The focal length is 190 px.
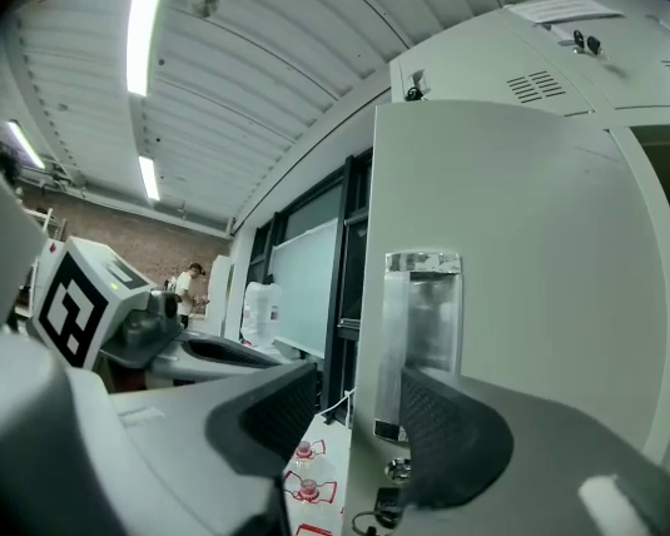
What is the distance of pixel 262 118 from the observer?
1.59m

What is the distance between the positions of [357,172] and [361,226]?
23.79 inches

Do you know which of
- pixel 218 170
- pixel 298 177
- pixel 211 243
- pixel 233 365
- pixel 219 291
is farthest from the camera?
pixel 211 243

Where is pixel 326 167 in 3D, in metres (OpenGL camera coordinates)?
(-0.108, 1.059, -1.869)

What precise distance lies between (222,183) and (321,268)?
7.831 feet

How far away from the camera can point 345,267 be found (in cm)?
139.1

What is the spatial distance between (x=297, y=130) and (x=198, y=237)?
3465 mm

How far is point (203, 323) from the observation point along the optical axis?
9.973 ft

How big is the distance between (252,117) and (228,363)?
2.29 m

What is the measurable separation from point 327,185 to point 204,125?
62.03 inches

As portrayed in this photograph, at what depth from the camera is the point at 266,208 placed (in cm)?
296.0

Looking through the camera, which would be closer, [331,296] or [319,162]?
[331,296]

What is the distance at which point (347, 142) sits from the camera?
151.0 cm

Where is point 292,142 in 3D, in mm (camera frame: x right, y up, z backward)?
(-499, 1398, -1896)

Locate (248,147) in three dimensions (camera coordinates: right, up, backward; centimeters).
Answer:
(-106.3, 144.2, -199.4)

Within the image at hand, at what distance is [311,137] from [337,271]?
137.8cm

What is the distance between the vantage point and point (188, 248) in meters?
3.71

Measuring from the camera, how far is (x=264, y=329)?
4.159ft

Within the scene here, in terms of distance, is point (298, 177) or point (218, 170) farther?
point (218, 170)

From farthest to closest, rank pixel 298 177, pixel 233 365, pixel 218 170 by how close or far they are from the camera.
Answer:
1. pixel 218 170
2. pixel 298 177
3. pixel 233 365

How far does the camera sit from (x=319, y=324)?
1.57 meters

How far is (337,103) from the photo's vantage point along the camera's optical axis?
1384mm

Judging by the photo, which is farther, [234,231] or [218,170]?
[234,231]
